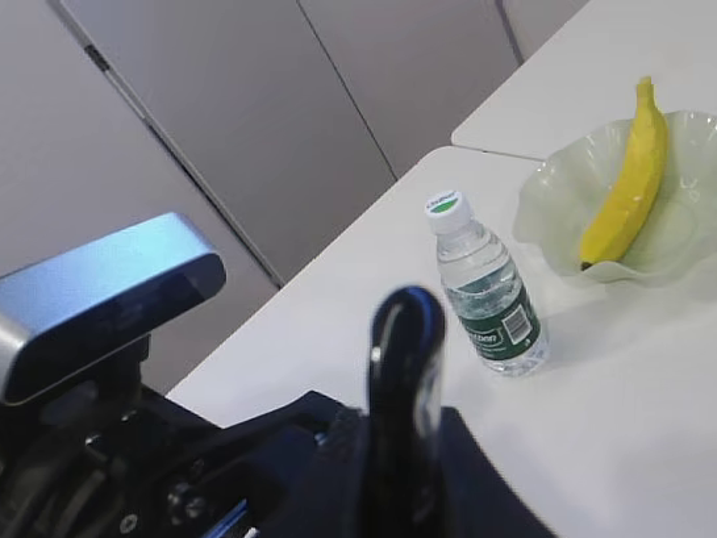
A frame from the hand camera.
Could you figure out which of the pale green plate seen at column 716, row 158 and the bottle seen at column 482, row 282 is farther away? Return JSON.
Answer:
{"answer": "pale green plate"}
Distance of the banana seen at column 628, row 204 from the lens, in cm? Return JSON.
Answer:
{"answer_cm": 60.1}
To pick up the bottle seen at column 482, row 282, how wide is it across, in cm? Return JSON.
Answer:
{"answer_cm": 5.8}
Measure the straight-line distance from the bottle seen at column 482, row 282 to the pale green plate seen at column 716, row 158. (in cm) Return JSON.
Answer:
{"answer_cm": 27.7}
